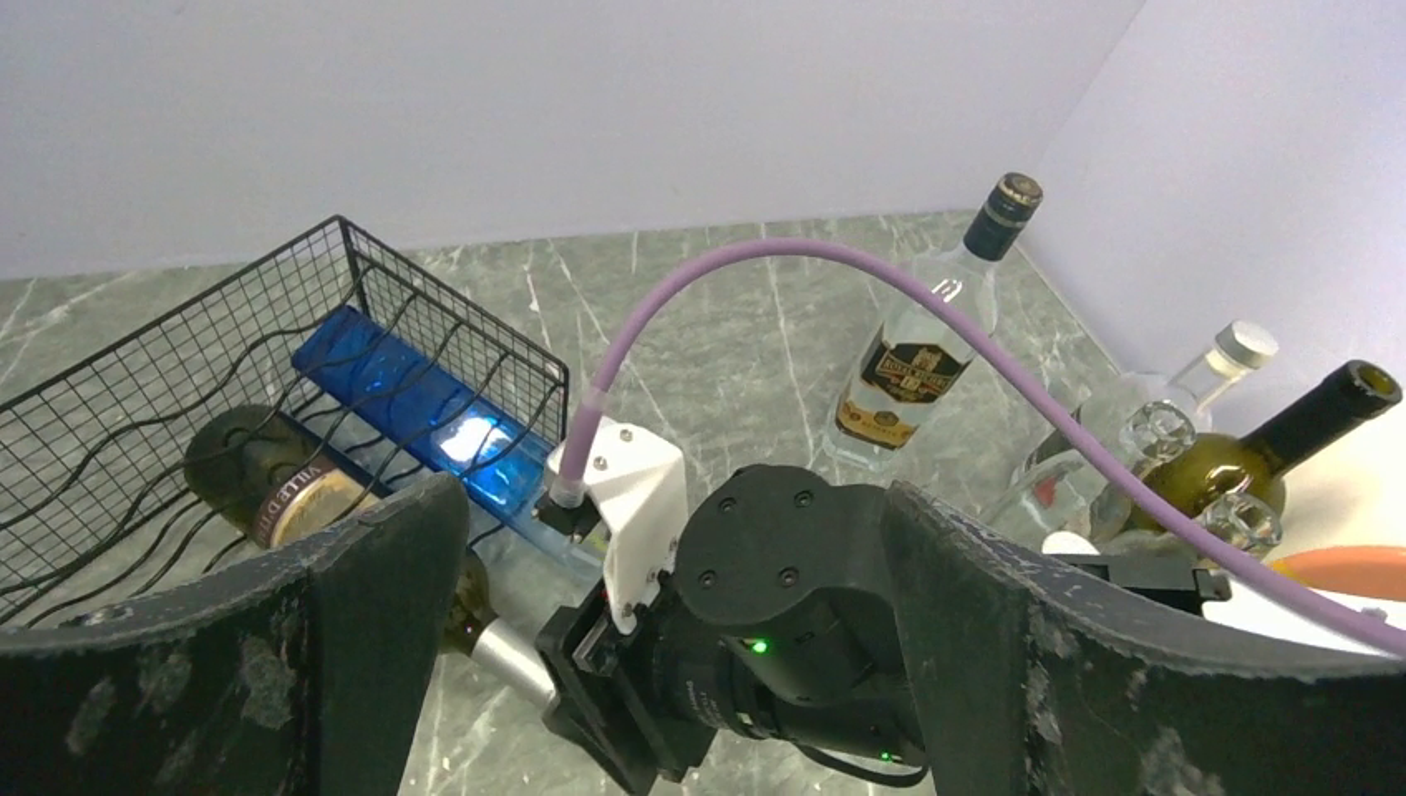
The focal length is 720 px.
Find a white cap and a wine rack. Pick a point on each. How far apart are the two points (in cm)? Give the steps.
White cap: pixel (1247, 344), depth ≈ 46.5 cm
Wine rack: pixel (110, 534), depth ≈ 46.6 cm
Difference across the image ≈ 75.9 cm
Depth difference = 46.6 - 46.5 = 0.1 cm
Distance = √(difference across the image² + depth difference²) = √(75.9² + 0.1²) = 75.9 cm
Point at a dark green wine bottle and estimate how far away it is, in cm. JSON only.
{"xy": [1227, 465], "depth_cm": 42.4}
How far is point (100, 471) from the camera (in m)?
0.491
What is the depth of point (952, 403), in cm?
70.5
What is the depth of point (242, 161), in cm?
56.7
